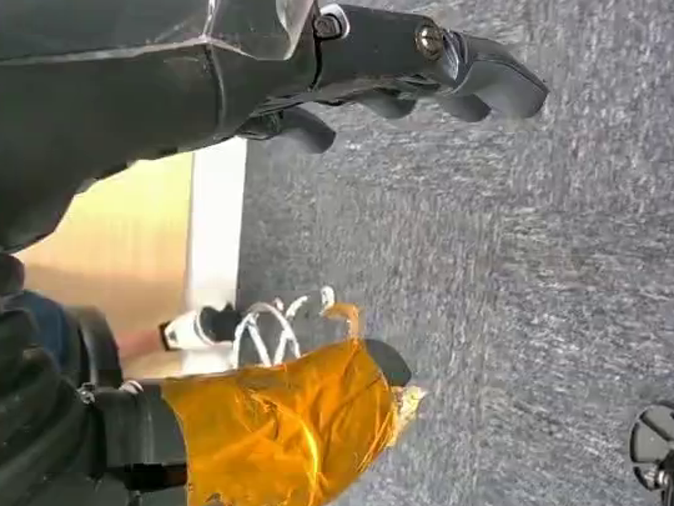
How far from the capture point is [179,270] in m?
1.147

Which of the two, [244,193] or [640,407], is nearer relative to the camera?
[640,407]

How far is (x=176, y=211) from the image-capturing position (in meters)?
1.124

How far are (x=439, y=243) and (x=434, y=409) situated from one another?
8.92 inches

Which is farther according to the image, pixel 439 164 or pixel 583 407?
pixel 439 164

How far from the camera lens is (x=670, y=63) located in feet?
1.526

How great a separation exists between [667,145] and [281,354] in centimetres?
71.1

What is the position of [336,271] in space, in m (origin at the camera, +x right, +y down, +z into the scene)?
(0.002, 0.031, 0.895)

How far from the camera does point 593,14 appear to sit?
530 mm

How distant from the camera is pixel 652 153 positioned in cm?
47.9

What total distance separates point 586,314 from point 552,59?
0.283 meters

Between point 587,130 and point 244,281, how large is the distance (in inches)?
31.16

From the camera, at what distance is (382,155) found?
804 mm

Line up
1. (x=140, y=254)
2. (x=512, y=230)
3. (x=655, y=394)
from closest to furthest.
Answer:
(x=655, y=394) < (x=512, y=230) < (x=140, y=254)

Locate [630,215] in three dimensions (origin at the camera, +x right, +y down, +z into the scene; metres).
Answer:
(0.291, -0.037, 0.497)

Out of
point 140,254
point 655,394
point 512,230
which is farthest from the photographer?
point 140,254

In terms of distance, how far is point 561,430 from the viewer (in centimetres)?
56.2

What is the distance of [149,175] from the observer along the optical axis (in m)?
1.084

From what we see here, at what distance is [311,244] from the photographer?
0.955m

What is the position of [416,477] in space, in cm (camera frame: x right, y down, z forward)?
(11.3, 31.9, 74.7)

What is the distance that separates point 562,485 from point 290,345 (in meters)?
0.528

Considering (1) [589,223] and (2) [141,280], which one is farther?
(2) [141,280]

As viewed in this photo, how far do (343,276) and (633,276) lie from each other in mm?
477
